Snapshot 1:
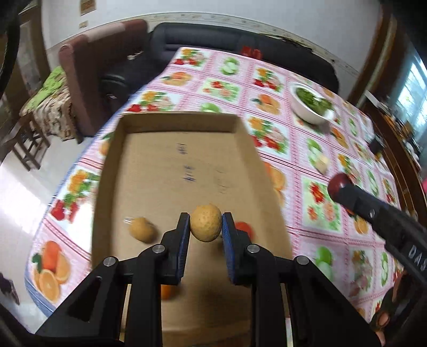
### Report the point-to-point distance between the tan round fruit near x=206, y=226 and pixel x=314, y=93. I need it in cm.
49.3 centimetres

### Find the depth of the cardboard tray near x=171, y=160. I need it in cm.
23.6 centimetres

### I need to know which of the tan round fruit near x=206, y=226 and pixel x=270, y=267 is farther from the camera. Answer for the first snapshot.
the tan round fruit near x=206, y=226

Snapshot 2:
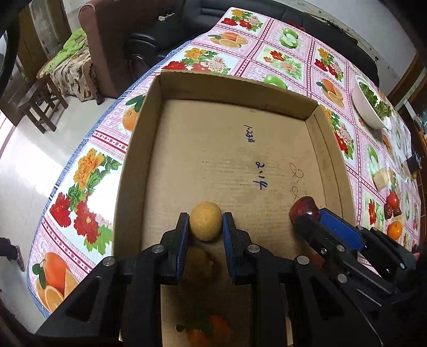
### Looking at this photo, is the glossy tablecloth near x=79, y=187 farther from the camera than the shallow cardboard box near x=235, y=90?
nope

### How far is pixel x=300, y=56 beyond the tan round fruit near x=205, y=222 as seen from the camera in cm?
15.2 centimetres

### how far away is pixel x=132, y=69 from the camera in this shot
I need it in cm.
99.1 centimetres

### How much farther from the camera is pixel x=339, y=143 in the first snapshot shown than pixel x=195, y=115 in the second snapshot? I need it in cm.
16.6 centimetres

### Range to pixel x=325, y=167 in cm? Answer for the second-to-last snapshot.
25.4 centimetres

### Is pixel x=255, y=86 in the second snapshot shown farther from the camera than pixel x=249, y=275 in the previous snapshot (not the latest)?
yep

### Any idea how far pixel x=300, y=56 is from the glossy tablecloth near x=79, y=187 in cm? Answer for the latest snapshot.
47.2 centimetres

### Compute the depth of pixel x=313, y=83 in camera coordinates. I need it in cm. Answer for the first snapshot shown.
43.0 centimetres

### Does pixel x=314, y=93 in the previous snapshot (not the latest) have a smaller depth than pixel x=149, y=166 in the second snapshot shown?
nope

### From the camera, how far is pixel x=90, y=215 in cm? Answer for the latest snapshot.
12.2 centimetres

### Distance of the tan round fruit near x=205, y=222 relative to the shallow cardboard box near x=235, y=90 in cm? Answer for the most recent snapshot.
14.4 centimetres

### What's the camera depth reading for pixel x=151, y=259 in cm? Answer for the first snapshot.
6.9 centimetres

